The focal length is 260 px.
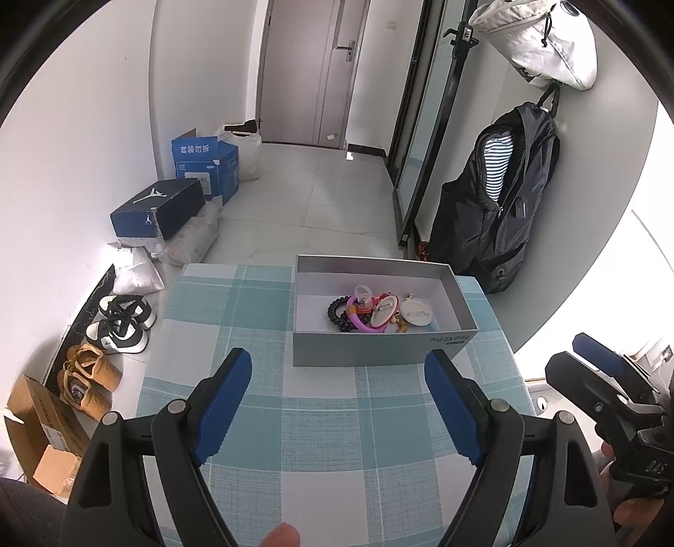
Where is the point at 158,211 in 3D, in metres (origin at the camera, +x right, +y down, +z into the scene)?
(-0.602, -0.254, 0.701)

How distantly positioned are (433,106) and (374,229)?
2.243 ft

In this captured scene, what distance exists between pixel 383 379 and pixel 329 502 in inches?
5.39

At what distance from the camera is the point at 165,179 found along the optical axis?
103.3 centimetres

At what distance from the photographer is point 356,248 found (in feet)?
3.701

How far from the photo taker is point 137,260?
74.6 centimetres

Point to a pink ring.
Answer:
(365, 328)

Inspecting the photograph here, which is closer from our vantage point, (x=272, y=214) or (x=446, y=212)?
(x=446, y=212)

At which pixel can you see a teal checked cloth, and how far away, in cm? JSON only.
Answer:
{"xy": [328, 421], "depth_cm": 21.6}

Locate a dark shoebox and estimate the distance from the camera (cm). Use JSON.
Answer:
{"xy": [156, 208], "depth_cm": 69.9}

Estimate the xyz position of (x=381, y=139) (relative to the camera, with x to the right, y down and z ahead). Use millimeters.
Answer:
(415, -1355, 2093)

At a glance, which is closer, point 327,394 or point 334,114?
point 327,394

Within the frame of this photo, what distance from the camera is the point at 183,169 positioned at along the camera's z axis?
1058 millimetres

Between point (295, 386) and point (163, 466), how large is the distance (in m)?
0.200

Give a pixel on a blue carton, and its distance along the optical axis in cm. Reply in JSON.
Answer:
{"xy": [206, 164], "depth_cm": 104.8}

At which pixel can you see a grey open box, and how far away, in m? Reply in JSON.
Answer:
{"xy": [379, 349], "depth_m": 0.234}

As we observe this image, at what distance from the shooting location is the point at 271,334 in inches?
10.67

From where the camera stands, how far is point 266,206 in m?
1.276

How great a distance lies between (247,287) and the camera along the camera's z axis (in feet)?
1.017

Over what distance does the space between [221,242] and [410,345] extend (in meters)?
1.002

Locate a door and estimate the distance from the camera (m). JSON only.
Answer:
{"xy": [311, 71], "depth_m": 1.657}

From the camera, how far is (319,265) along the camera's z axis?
281mm

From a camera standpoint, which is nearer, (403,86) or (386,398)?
(386,398)
